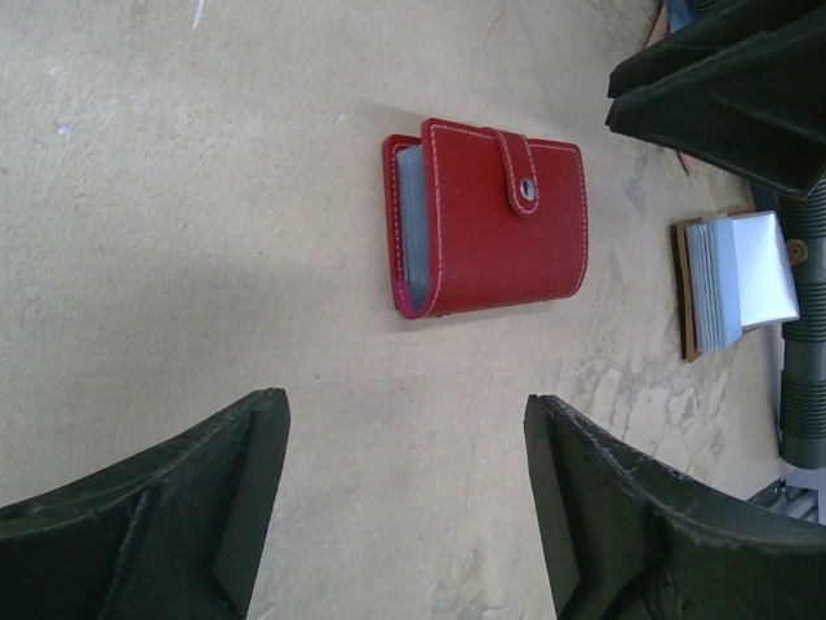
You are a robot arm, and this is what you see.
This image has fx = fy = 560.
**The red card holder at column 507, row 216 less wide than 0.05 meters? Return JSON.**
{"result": false}

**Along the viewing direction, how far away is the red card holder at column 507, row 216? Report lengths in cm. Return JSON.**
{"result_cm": 23.2}

